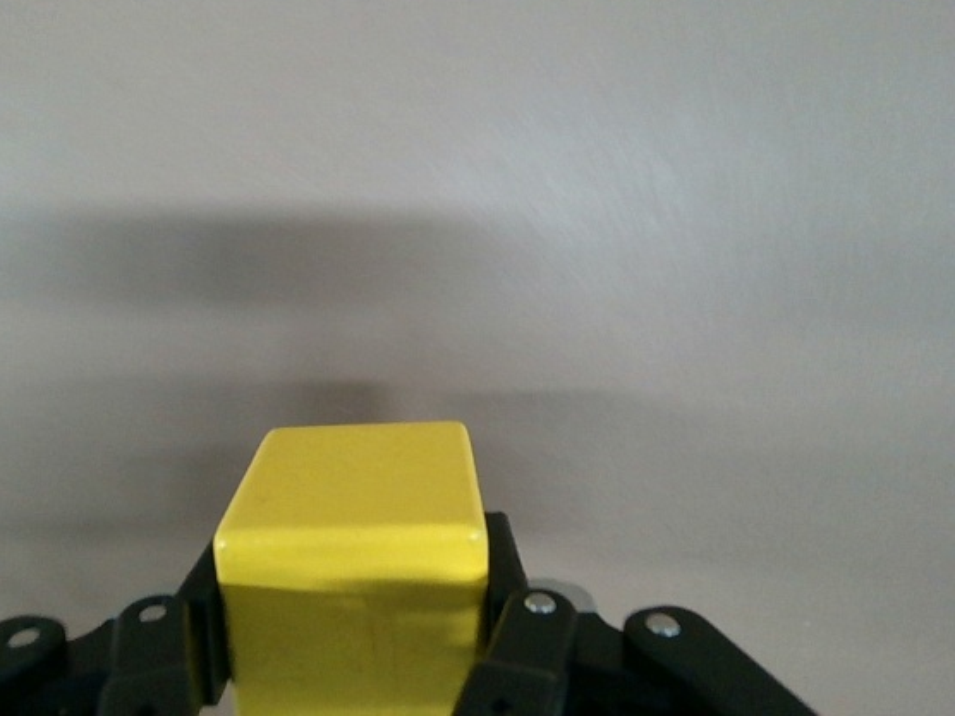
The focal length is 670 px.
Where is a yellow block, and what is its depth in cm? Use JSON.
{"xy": [354, 548], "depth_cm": 12.3}
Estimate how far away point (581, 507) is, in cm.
22.3
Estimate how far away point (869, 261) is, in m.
0.210
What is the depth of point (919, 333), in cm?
21.2
